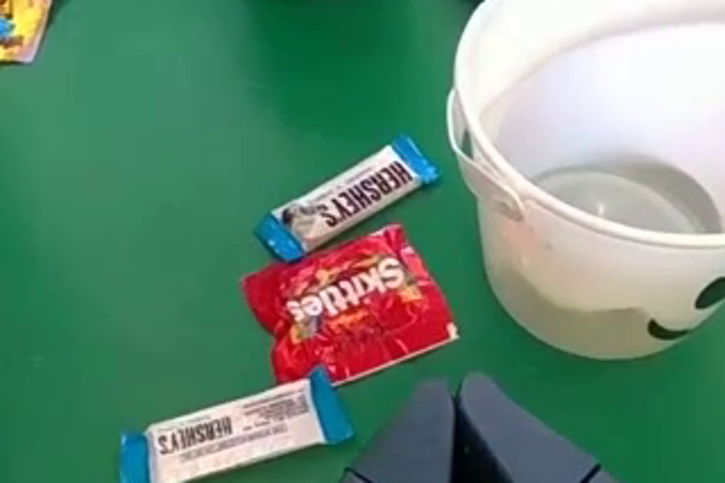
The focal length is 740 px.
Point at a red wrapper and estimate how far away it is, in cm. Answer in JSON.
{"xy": [352, 307], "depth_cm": 33.6}
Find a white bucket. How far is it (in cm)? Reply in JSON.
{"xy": [669, 96], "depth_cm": 33.7}
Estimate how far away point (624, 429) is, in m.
0.31
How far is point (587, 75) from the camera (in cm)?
33.4
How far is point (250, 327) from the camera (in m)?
0.34
